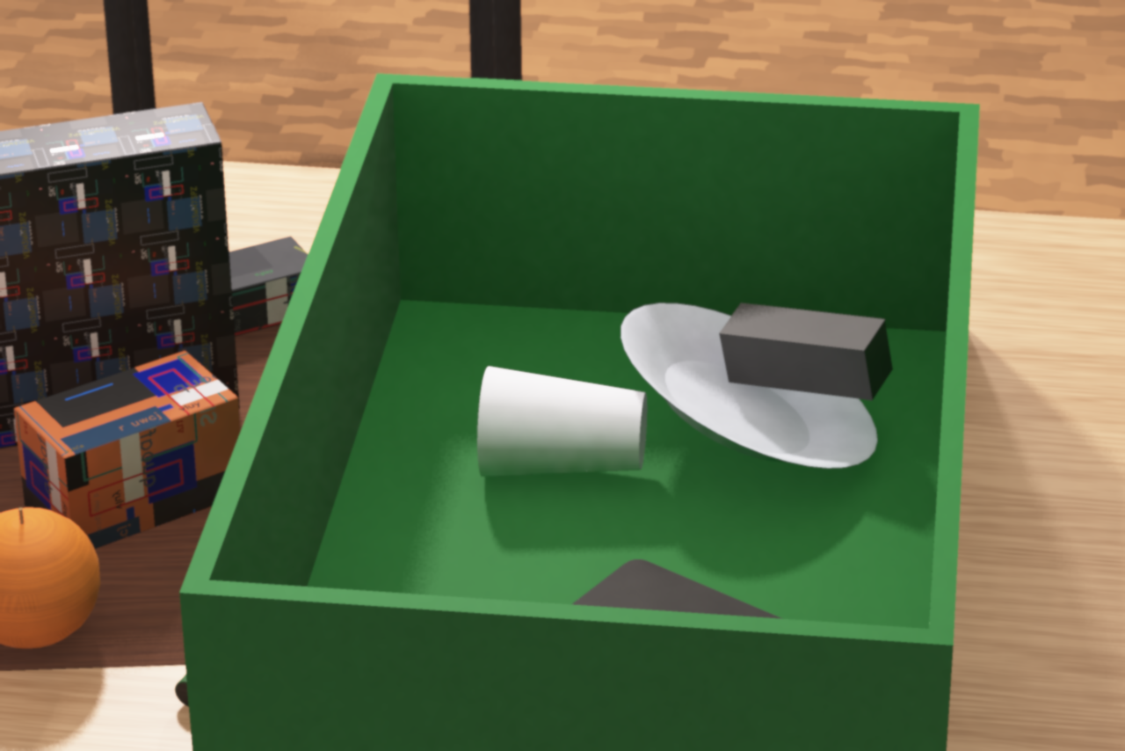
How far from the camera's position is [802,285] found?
2.31 m

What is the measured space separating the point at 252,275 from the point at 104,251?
7.20 inches

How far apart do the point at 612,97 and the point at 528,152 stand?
0.07m

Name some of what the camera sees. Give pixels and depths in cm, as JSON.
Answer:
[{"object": "box", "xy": [129, 448], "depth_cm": 209.2}, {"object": "block", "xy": [806, 351], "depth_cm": 217.3}]

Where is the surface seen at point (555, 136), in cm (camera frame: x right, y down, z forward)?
(-0.4, -15.9, 227.9)

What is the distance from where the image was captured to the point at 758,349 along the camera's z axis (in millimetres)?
2190

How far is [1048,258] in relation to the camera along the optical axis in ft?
7.91

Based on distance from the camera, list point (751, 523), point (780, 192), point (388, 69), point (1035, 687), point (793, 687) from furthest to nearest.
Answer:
point (388, 69), point (780, 192), point (751, 523), point (1035, 687), point (793, 687)

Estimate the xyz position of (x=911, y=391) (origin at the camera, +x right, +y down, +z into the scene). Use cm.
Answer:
(23.0, 1.1, 225.6)

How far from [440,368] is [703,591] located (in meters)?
0.32

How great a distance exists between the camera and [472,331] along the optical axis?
7.629 ft

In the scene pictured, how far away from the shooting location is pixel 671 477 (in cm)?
217.1

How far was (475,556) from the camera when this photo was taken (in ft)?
6.88

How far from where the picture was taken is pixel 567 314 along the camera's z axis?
234.3 centimetres

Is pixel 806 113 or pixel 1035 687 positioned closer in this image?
pixel 1035 687

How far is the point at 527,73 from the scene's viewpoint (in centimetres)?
402.7

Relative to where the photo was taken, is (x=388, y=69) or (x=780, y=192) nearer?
(x=780, y=192)

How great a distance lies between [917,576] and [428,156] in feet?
1.52
